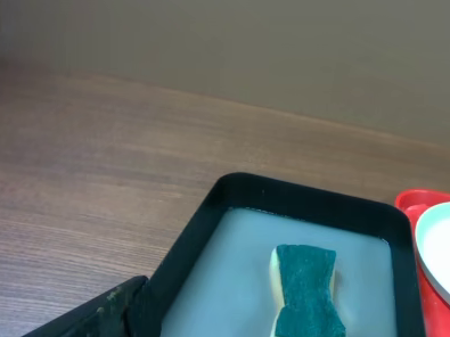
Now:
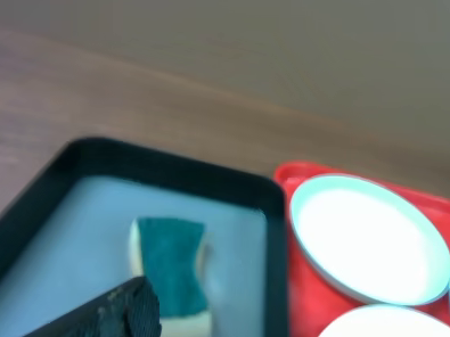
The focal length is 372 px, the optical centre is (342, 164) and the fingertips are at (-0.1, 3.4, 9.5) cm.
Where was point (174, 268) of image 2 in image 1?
[311, 294]
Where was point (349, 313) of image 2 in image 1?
out of view
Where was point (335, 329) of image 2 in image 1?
out of view
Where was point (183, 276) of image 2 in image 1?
[320, 302]
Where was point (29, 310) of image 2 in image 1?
[192, 333]
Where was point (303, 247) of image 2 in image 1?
[431, 276]
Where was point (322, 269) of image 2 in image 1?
out of view
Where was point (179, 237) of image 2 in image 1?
[313, 263]
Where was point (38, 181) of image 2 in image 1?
[196, 215]
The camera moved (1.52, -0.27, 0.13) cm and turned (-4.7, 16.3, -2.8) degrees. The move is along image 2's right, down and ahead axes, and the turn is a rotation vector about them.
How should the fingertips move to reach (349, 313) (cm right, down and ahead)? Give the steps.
Match in image 1: out of view, so can't triangulate
Depth by eye ≈ 30.2 cm
Right of the camera = (x - centre x) * depth / focal length = (349 - 342) * 30.2 / 372 = 0.6 cm
Down from the camera = (y - centre y) * depth / focal length = (313 - 164) * 30.2 / 372 = 12.1 cm
Offset = (right, down, depth) - fingertips = (0.6, 12.1, 30.2) - (-0.1, 3.4, 9.5) = (0.7, 8.7, 20.7) cm
Would the fingertips close on that exact spot? no
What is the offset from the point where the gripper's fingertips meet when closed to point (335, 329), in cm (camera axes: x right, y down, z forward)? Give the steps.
Match in image 1: out of view, so can't triangulate
Depth by eye ≈ 28.3 cm
Right of the camera ≈ -0.6 cm
Down from the camera ≈ 12.7 cm
Offset = (right, down, depth) - fingertips = (-0.6, 12.7, 28.3) - (-0.1, 3.4, 9.5) = (-0.5, 9.3, 18.8) cm
Would the fingertips close on that exact spot? no
